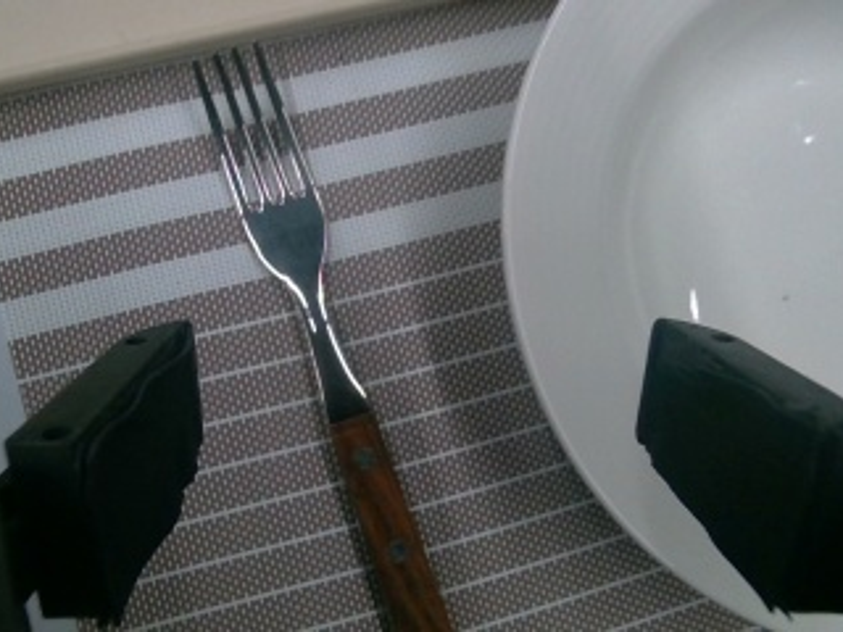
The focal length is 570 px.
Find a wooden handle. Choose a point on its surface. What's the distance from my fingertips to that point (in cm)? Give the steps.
Where the fingertips would meet: pixel (415, 349), depth ≈ 11.2 cm
Wooden handle: pixel (414, 606), depth ≈ 16.0 cm
Ahead = object depth - fingertip depth = 16.0 - 11.2 = 4.8 cm
Right of the fingertips ≈ 0.4 cm
Down from the fingertips ≈ 7.5 cm
Total distance = sqrt(ahead^2 + right^2 + down^2) = sqrt(4.8^2 + 0.4^2 + 7.5^2) = 8.9 cm
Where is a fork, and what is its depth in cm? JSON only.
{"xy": [264, 167], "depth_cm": 16.7}
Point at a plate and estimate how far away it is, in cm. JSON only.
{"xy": [717, 177], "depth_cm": 16.9}
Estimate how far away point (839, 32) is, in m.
0.165
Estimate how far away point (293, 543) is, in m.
0.165
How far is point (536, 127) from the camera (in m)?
0.139
